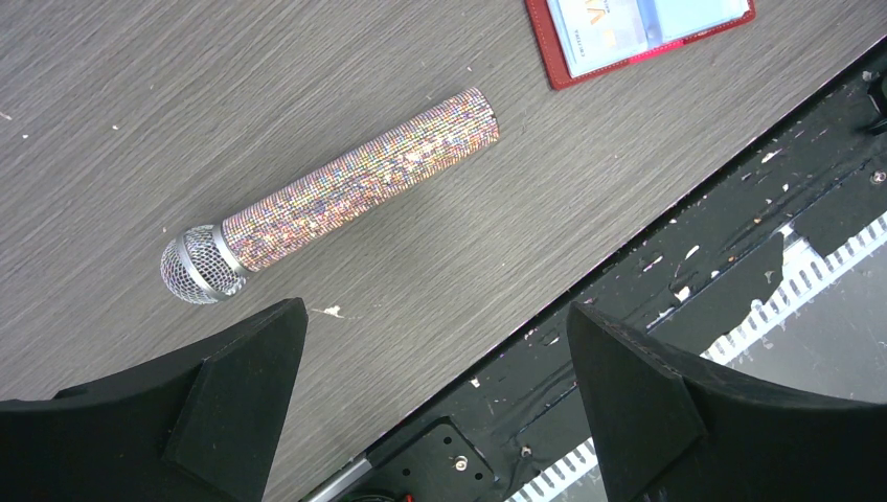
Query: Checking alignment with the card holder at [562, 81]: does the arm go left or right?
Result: Right.
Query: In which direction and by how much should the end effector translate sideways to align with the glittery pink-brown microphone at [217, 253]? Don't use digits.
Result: One hundred thirty-three millimetres left.
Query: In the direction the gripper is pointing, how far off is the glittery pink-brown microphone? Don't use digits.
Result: Ninety-three millimetres.
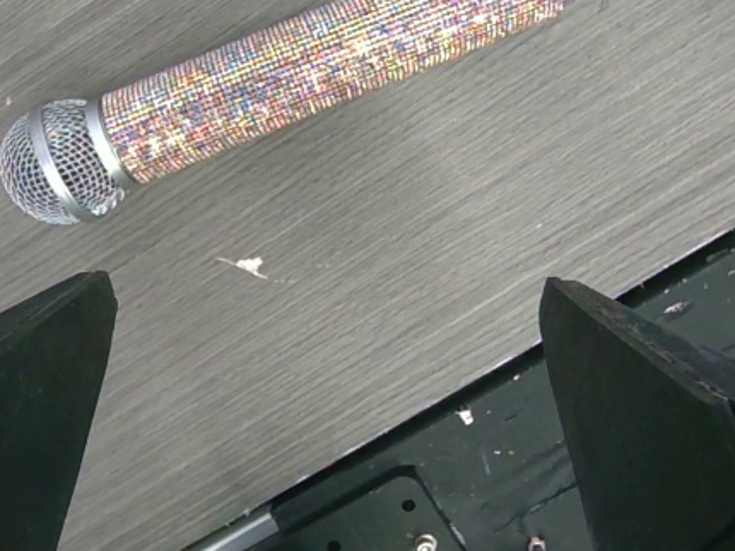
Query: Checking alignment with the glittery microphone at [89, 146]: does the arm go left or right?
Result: Left.
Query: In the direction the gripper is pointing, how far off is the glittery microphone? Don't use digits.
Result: One hundred thirteen millimetres.
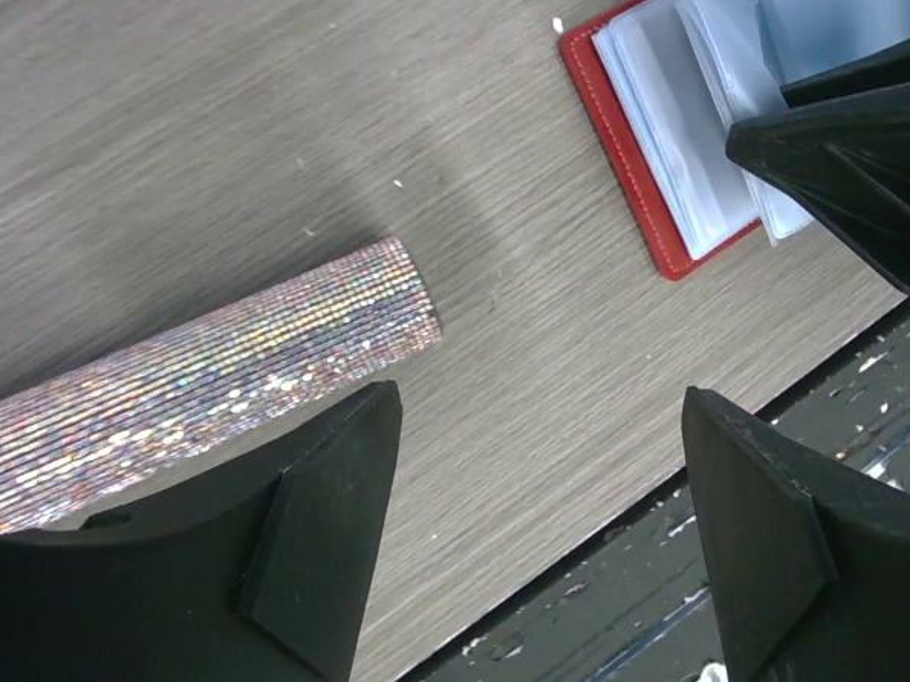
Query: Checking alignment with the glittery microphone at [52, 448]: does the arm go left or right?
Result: Left.
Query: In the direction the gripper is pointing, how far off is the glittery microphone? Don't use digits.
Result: Six millimetres.
